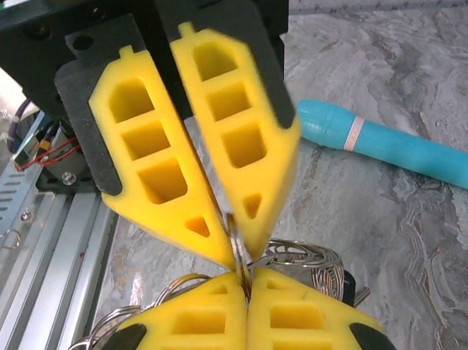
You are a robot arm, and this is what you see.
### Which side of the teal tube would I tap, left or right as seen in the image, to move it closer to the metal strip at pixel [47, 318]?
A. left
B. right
B

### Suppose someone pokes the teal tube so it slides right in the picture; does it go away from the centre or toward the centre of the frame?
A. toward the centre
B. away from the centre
B

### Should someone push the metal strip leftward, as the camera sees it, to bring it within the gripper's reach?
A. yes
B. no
B

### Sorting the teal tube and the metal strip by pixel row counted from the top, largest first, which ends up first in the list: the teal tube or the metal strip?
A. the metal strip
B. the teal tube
A

